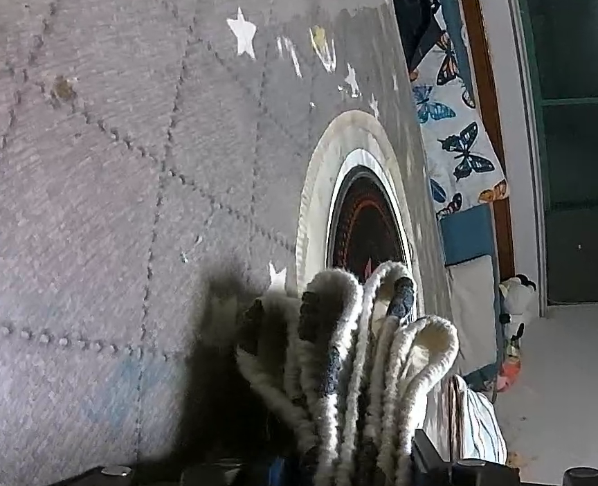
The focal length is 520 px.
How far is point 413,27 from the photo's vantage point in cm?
155.6

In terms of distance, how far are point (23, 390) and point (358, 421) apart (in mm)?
80

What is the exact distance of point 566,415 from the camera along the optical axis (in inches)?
90.29

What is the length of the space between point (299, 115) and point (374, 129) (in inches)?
6.28

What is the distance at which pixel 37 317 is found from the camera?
0.302 ft

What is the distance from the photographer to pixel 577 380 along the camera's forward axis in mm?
2468

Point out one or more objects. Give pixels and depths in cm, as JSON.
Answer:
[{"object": "grey star-patterned table", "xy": [35, 142], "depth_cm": 9.5}]

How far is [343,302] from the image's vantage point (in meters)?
0.137

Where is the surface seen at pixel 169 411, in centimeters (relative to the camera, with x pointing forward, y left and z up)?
(12.8, 3.5, -4.4)

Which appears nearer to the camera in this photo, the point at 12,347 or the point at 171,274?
the point at 12,347

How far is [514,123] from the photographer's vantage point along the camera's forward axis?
244.8cm

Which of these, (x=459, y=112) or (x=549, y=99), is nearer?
(x=459, y=112)

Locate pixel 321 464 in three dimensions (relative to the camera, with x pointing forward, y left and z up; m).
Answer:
(0.111, -0.005, -0.051)

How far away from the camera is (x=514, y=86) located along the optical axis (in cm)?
236.7

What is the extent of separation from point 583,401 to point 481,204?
4.194 ft

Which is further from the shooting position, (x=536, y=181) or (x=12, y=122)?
(x=536, y=181)

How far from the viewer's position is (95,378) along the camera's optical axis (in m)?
0.105

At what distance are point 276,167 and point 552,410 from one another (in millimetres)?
2684
